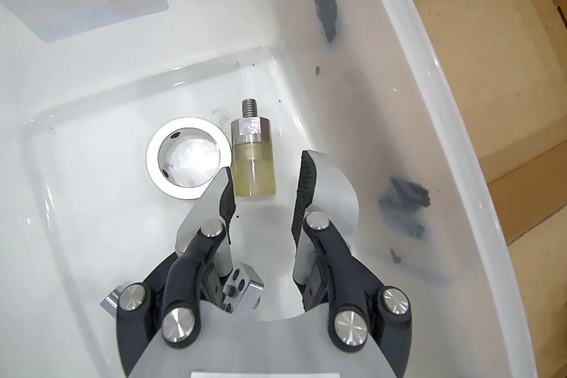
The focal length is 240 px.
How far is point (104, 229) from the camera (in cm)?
14.2
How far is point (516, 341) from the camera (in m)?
0.07
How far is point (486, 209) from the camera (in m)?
0.07
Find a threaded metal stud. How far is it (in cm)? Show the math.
Position in the image: (252, 153)
Opposite edges: (246, 99), (255, 197)
Size in the image = √((255 − 246)² + (197 − 99)²) = 98 px
Actual size ≈ 5.8 cm
Depth = focal length × actual size / size in the image = 240 × 5.8 / 98 = 14.2 cm
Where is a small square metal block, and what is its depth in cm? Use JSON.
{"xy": [242, 287], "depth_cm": 12.9}
